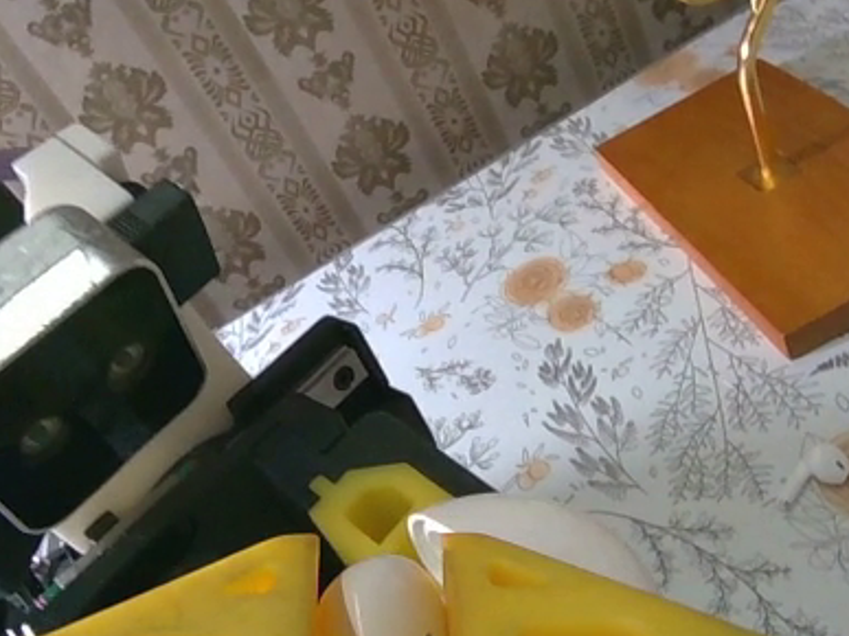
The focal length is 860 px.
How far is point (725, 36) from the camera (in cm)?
62.1
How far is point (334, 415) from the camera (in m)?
0.174
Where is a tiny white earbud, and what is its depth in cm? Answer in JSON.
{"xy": [825, 461], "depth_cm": 33.6}
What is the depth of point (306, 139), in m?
0.680
